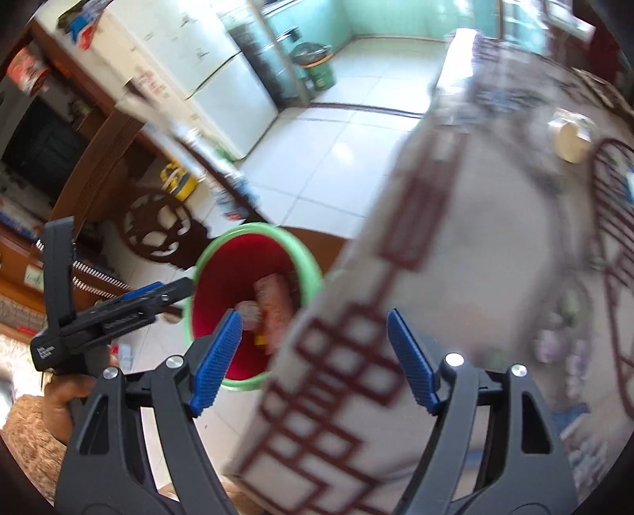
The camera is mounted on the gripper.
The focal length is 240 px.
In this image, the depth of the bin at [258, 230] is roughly 35.9 cm.
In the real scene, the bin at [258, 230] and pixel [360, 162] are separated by 98.1 cm, point to point.
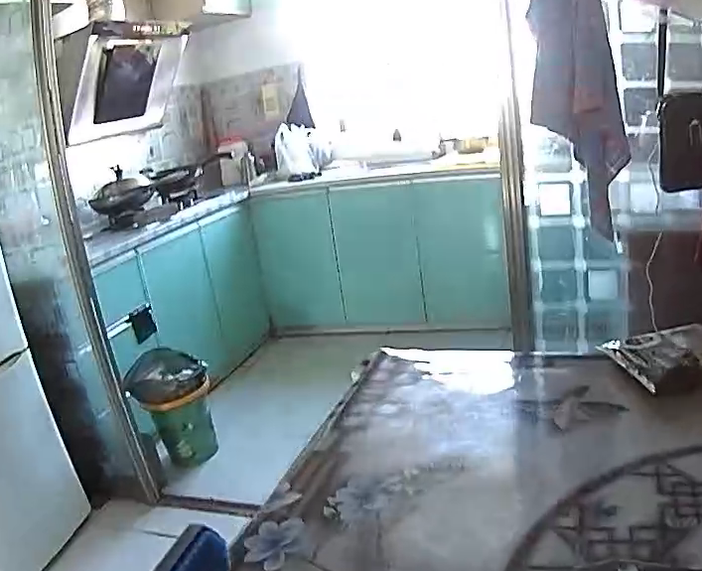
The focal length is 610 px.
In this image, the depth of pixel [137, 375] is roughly 207.9 cm.
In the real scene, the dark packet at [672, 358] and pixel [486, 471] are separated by 25.8 cm, point to point.
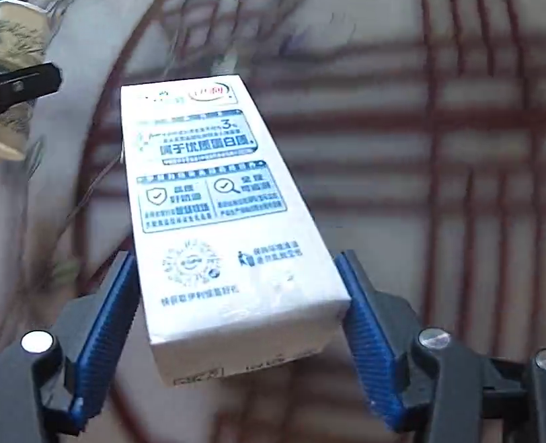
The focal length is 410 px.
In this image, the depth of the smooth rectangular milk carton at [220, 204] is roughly 11.8 cm.
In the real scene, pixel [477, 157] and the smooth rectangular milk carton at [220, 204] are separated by 10.3 cm, point to point.
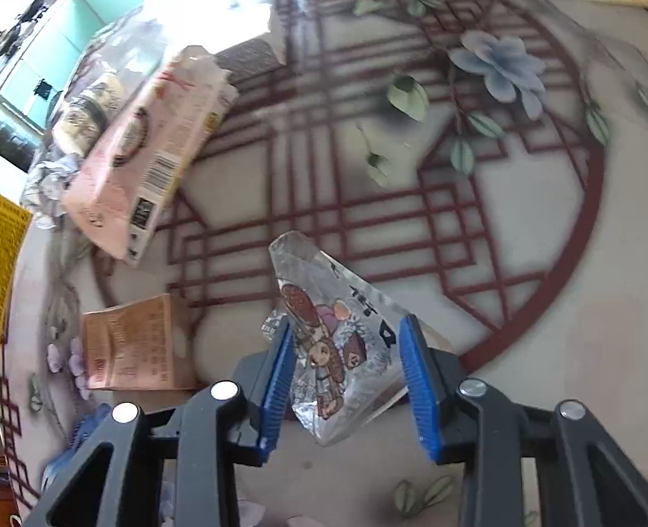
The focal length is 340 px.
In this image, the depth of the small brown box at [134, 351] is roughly 18.1 cm.
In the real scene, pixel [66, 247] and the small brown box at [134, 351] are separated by 17.7 cm, point to point.
